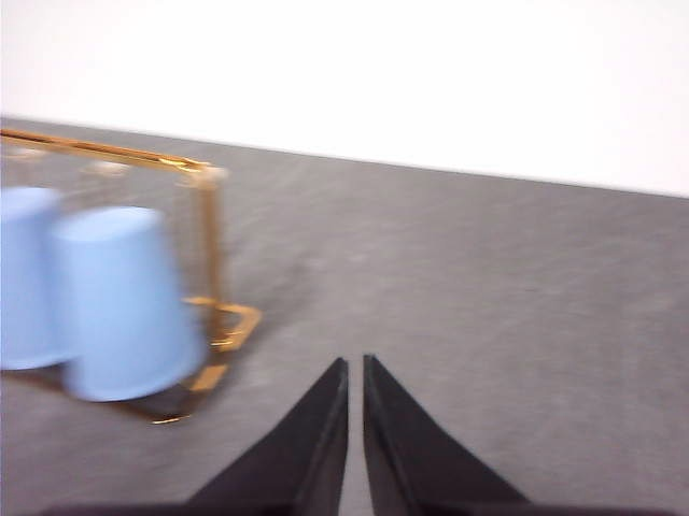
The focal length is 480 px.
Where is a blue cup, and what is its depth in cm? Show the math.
Position in the image: (132, 332)
Endpoints: (122, 207), (138, 395)
Size in pixels = √((138 - 122)² + (395 - 207)²) = 189 px
True size ≈ 12.1 cm
Depth = focal length × true size / size in pixels = 480 × 12.1 / 189 = 30.7 cm
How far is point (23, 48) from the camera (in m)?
0.824
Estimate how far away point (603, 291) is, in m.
0.498
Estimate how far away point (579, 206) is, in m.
0.661
